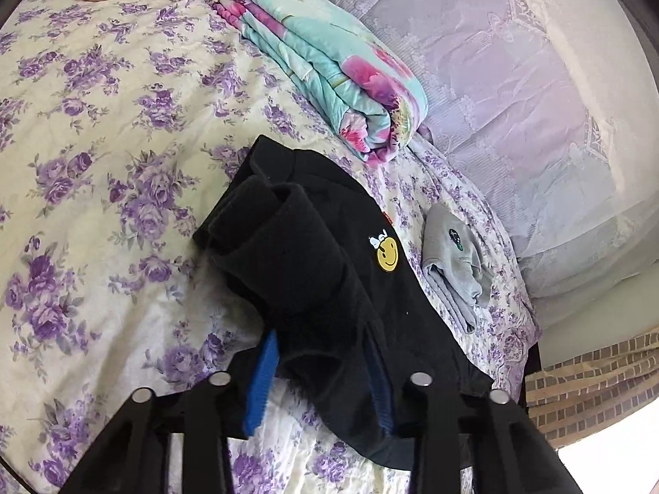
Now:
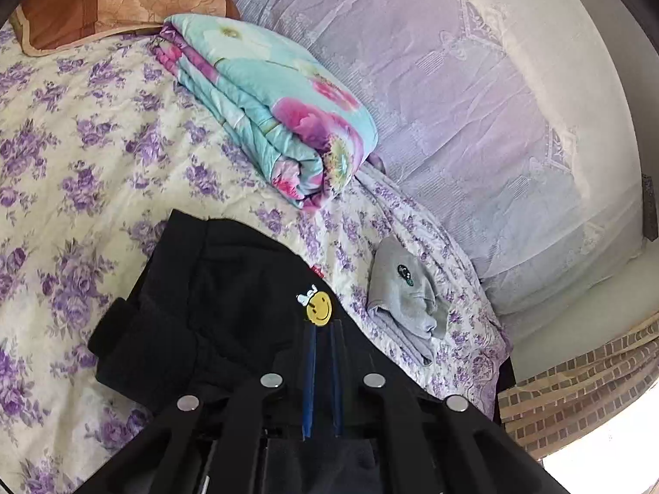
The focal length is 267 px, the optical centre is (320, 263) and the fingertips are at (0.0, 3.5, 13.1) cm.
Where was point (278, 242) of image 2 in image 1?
[356, 182]
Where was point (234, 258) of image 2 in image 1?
[320, 189]
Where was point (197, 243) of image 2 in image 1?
[286, 168]
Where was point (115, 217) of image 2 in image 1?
[197, 137]
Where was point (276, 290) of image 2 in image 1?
[352, 229]
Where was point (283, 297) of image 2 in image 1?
[357, 236]
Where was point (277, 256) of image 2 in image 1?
[355, 195]
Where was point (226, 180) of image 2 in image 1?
[299, 123]
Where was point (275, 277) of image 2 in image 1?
[350, 216]
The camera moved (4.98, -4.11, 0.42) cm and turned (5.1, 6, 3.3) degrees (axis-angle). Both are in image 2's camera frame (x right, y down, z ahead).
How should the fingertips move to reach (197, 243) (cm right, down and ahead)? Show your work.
Same point in image 1: (286, 168)
Lens distortion: too large to triangulate
Estimated depth ≈ 20.6 cm
Right of the camera ≈ -10.4 cm
Down from the camera ≈ -1.7 cm
From the fingertips = (right, down, depth) - fingertips = (-10.4, -1.7, 20.6) - (0.0, 3.5, 13.1) = (-10.4, -5.2, 7.5) cm
Is that point where the fingertips would close? no
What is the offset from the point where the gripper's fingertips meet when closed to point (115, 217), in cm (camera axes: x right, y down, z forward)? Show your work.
Same point in image 1: (197, 137)
Lens distortion: too large to triangulate
Estimated depth ≈ 17.4 cm
Right of the camera ≈ -17.5 cm
Down from the camera ≈ -3.9 cm
From the fingertips = (right, down, depth) - fingertips = (-17.5, -3.9, 17.4) - (0.0, 3.5, 13.1) = (-17.5, -7.4, 4.3) cm
Is that point where the fingertips would close? no
